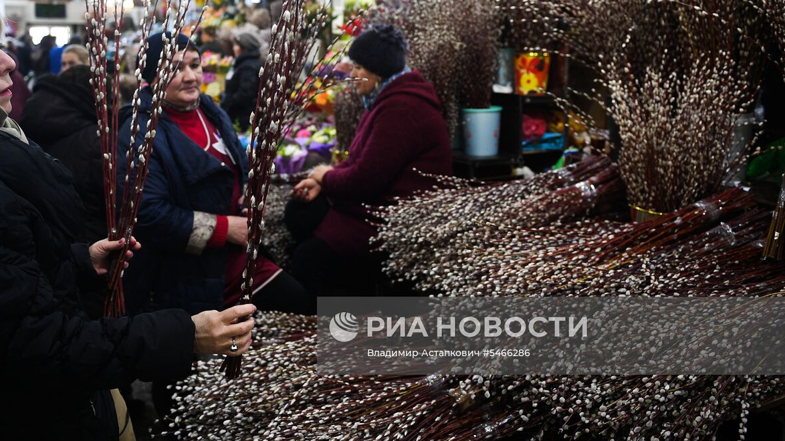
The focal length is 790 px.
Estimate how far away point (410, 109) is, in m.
2.423
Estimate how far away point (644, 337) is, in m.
1.480
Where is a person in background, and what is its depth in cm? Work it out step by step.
Position in the image: (192, 207)
Edge pixels: (164, 33), (164, 412)
Size in the image = 412 - 33 = 379 px
Physical size: about 103.9 cm
Depth = focal length * physical size / size in the image = 790 * 103.9 / 379 = 216.6 cm
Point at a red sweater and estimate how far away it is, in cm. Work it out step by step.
Position in the image: (386, 162)
Edge pixels: (332, 246), (433, 87)
Size in the image = sqrt((433 - 332)^2 + (246 - 87)^2) = 188 px
Physical size: about 58.3 cm
Depth = focal length * physical size / size in the image = 790 * 58.3 / 188 = 245.0 cm
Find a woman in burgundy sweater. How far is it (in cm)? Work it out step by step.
Position in the image: (368, 170)
Edge pixels: (317, 295), (407, 45)
Size in the image = sqrt((407 - 317)^2 + (295 - 45)^2) = 266 px
Physical size: about 84.4 cm
Depth = focal length * physical size / size in the image = 790 * 84.4 / 266 = 250.7 cm
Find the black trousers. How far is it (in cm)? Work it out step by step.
Position in the image: (262, 300)
Edge pixels: (153, 403), (301, 285)
Size in the image = sqrt((301 - 153)^2 + (403 - 285)^2) = 189 px
Physical size: about 55.3 cm
Depth = focal length * physical size / size in the image = 790 * 55.3 / 189 = 231.1 cm
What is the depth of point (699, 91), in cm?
176.6
